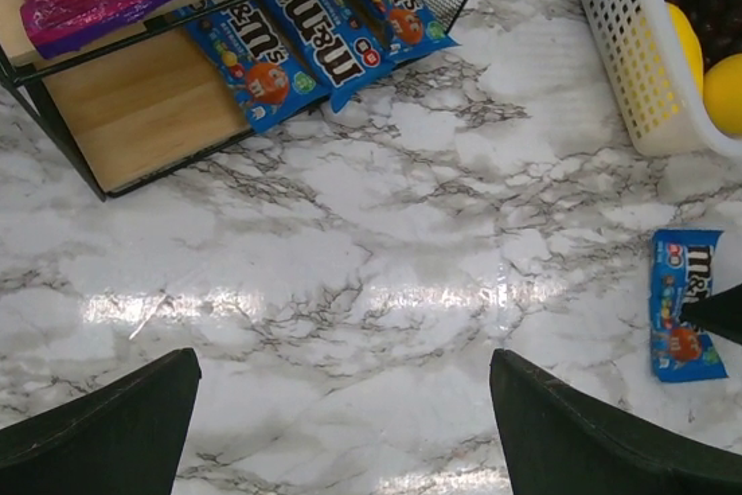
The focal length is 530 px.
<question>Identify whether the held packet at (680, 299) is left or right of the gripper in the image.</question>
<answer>Right.</answer>
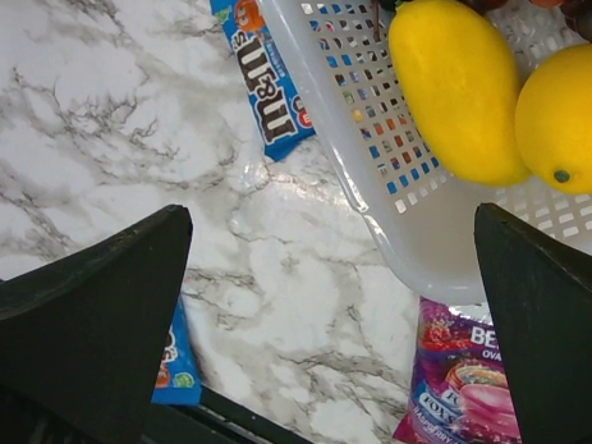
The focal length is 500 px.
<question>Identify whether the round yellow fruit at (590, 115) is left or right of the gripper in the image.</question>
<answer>Right.</answer>
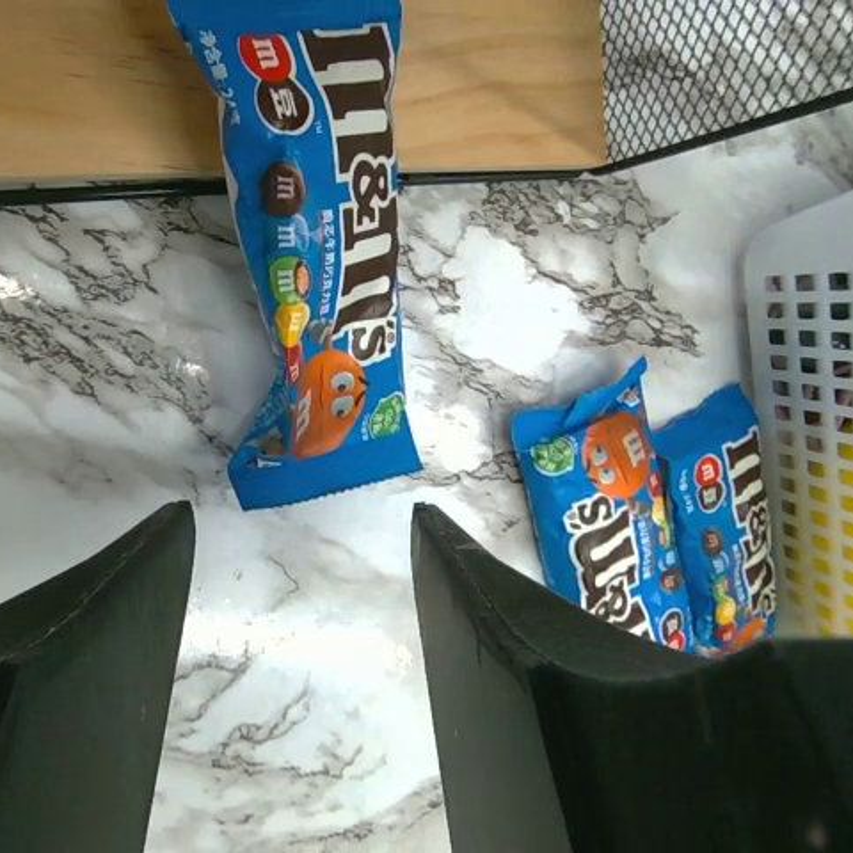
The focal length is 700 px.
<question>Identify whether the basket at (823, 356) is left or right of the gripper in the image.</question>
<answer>Right.</answer>
